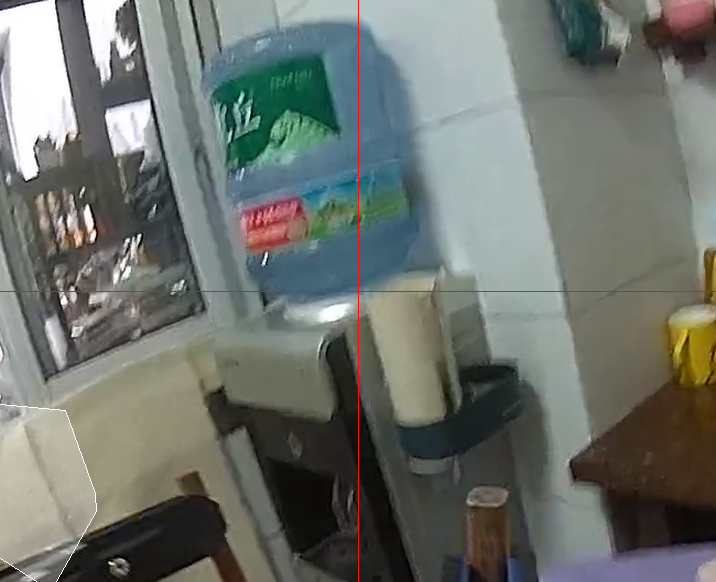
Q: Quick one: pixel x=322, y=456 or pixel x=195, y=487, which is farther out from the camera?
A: pixel x=322, y=456
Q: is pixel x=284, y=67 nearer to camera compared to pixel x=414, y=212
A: yes
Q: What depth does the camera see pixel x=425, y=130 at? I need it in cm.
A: 99
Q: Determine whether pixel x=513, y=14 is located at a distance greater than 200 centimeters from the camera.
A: no
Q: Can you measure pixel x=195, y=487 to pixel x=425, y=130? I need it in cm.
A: 87
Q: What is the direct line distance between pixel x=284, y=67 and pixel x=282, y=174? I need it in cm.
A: 14
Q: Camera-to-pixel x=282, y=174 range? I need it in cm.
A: 90
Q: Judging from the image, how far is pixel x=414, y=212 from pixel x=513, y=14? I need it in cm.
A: 33
